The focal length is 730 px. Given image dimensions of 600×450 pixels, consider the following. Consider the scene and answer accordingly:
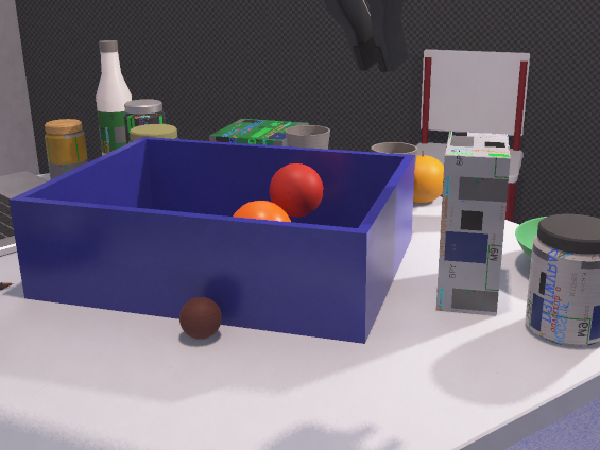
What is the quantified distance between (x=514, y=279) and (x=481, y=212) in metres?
0.163

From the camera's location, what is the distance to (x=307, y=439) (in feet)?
1.968

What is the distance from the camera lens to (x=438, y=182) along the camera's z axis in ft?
3.671

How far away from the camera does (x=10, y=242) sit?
990 mm

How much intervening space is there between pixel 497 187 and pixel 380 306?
185mm

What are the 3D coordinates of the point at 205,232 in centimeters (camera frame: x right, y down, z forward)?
(-9.6, 0.8, 75.5)

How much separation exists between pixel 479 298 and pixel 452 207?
108 mm

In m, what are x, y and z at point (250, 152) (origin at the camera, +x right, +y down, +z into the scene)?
(-0.069, -0.102, 1.027)

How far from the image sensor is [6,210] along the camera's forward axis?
110.8 cm

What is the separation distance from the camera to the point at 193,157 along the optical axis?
1.056m

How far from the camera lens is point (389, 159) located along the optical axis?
97.1 cm

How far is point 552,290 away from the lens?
71.5cm

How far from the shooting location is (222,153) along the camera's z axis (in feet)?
3.413

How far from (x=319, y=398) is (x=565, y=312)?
26.1cm

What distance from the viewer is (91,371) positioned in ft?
2.312

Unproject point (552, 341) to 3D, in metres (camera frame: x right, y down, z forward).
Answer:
(0.255, 0.117, 0.733)
